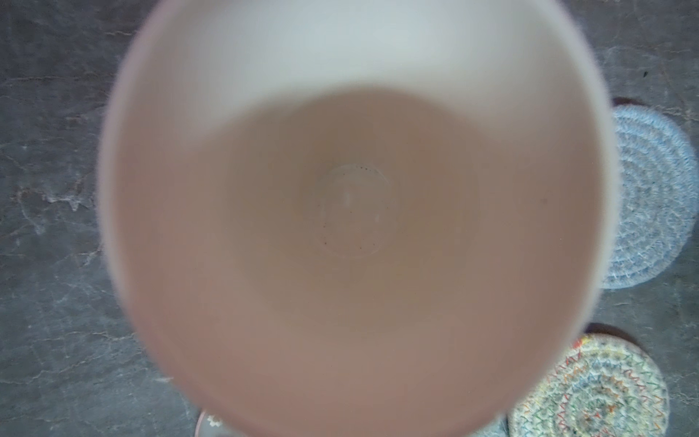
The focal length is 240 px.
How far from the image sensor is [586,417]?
16.3 cm

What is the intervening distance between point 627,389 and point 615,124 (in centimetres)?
16.1

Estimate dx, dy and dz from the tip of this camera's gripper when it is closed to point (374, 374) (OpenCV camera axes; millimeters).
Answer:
(7, -16, -36)

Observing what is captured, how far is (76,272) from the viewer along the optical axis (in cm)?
15.3

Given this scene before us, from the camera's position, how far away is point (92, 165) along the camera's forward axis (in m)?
0.150

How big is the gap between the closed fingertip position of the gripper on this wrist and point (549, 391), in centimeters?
16.0

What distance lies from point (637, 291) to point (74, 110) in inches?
14.80

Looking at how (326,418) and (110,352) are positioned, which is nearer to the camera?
(326,418)

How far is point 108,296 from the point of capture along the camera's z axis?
15.4cm

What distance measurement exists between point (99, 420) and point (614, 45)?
39.9 cm

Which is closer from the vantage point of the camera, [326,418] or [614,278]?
[326,418]

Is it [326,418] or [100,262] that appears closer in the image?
[326,418]

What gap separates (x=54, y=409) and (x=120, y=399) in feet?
0.135

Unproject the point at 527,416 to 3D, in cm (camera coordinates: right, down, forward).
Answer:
(11.9, 12.3, 16.1)

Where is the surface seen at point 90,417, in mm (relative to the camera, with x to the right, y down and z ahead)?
(-165, 120, 158)

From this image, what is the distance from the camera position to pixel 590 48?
0.156 meters

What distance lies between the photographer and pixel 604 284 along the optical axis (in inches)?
6.28

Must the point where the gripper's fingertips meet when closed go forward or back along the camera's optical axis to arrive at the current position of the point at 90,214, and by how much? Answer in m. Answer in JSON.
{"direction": "forward", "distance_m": 0.057}

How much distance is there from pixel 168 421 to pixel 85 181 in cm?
15.2

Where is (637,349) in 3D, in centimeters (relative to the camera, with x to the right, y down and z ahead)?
(19.0, 8.2, 16.1)

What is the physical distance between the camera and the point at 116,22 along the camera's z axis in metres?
0.146

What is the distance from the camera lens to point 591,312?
165 mm

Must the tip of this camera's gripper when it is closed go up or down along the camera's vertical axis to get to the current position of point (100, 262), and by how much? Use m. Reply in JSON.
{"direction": "up", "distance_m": 0.025}

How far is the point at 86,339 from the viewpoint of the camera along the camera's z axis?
0.155 m

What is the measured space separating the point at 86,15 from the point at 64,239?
12.6 cm
